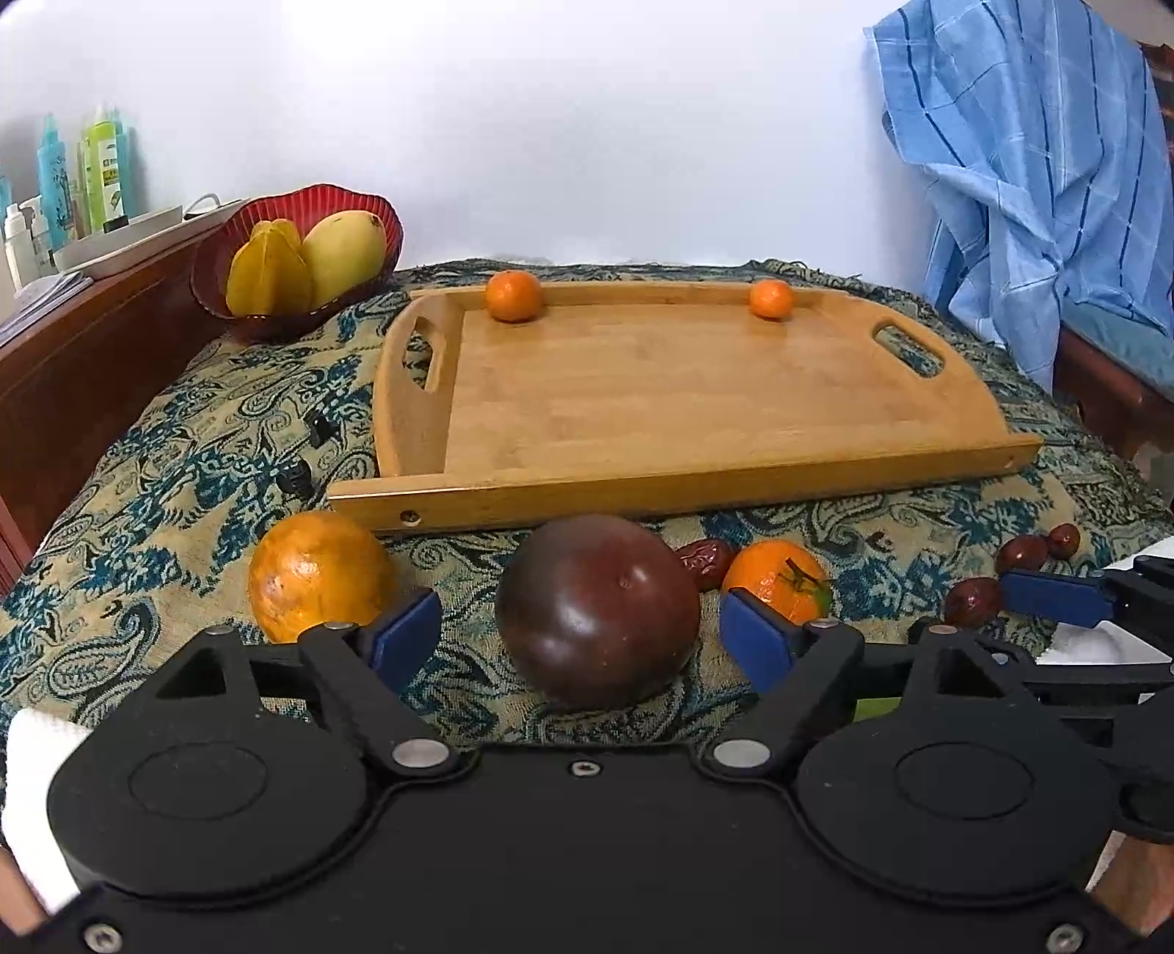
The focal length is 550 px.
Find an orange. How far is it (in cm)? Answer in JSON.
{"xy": [776, 571], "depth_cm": 17.3}
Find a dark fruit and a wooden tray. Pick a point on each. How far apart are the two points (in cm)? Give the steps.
Dark fruit: at (596, 604), depth ≈ 15.1 cm
Wooden tray: at (637, 398), depth ≈ 29.6 cm
Difference in the image plane ≈ 7.9 cm
Depth difference = 29.6 − 15.1 = 14.5 cm
Distance = √(difference in the image plane² + depth difference²) = √(7.9² + 14.5²) = 16.5 cm
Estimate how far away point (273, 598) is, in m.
0.148
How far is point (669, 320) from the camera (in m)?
0.399
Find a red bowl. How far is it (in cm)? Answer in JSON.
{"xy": [312, 203], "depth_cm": 50.2}
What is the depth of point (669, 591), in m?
0.161
